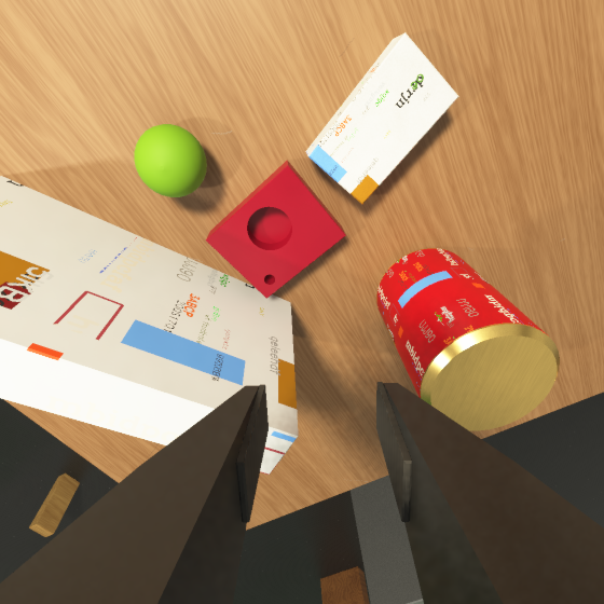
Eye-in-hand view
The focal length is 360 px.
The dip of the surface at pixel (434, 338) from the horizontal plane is 90 degrees.
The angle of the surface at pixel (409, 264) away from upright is 0 degrees.
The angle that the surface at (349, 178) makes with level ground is 0 degrees.
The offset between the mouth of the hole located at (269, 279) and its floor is 0.9 cm.
